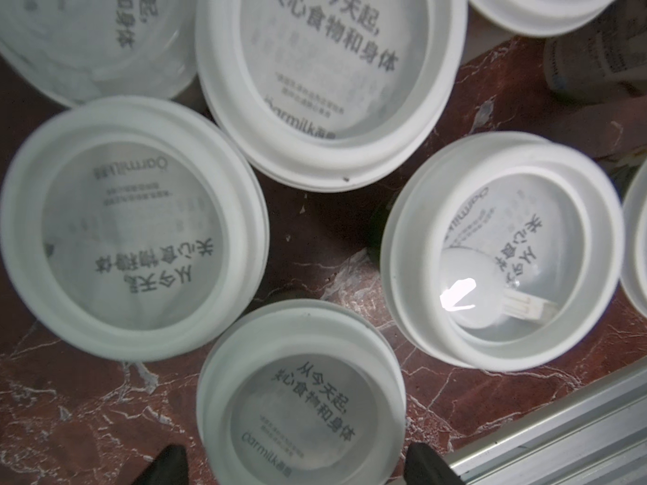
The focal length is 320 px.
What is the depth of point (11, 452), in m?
0.178
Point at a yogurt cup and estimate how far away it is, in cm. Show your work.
Pixel: (132, 214)
Edges: (8, 272), (258, 186)
Apparent size = sqrt((258 - 8)**2 + (272 - 186)**2) = 264 px
True size ~ 6.9 cm
Distance from the camera = focal length * true size / apparent size = 320 * 6.9 / 264 = 8.4 cm
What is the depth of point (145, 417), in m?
0.179
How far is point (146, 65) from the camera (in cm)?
9.4
